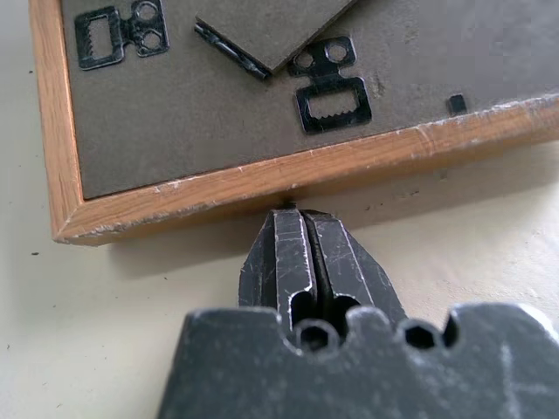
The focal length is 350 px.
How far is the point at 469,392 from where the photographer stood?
4.5cm

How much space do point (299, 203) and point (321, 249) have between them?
0.127 ft

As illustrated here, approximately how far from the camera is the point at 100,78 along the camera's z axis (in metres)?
0.11

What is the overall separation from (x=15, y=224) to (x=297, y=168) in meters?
0.11

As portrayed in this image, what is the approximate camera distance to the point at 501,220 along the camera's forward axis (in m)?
0.11

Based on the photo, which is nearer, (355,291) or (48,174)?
(355,291)

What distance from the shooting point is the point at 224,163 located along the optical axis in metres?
0.10

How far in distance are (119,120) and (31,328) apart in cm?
7.8

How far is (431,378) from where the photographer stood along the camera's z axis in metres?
0.05

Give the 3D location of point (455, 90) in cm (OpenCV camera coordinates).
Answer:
(5.2, -3.4, 9.9)

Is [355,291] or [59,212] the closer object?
[355,291]

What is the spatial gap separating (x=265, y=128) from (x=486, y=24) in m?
0.07

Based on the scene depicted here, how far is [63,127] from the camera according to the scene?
0.358ft

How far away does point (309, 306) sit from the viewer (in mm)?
67

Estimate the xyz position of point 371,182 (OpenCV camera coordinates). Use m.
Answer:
(0.031, -0.008, 0.110)

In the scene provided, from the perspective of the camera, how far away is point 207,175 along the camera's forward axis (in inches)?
3.95

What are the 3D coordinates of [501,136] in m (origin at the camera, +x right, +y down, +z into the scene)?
(0.062, -0.020, 0.093)

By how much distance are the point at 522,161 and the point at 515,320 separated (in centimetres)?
8.2

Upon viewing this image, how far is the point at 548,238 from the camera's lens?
0.357 feet
